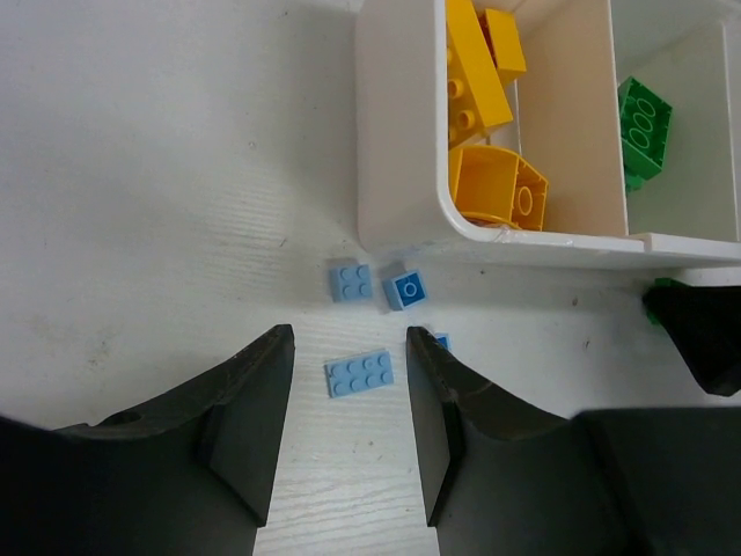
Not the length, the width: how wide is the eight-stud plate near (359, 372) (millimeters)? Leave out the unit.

16

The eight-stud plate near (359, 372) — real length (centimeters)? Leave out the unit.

3.2

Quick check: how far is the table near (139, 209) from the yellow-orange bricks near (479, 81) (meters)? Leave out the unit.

0.162

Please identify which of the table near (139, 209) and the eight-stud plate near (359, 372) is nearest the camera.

table

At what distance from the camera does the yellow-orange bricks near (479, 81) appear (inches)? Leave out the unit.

8.4

